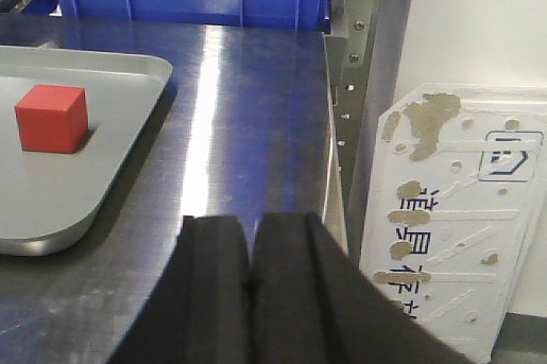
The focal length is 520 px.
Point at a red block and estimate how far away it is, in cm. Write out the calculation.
Position in the image: (51, 118)
Edges: (16, 118), (87, 118)
Apparent size = 87 - 16 = 71 px
Physical size ≈ 4.7 cm
Distance = focal length * physical size / apparent size = 520 * 4.7 / 71 = 34.4 cm
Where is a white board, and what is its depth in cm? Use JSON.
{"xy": [462, 210], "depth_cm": 97.1}
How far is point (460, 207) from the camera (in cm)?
96.8
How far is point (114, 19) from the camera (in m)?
0.623
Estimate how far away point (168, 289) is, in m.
0.087
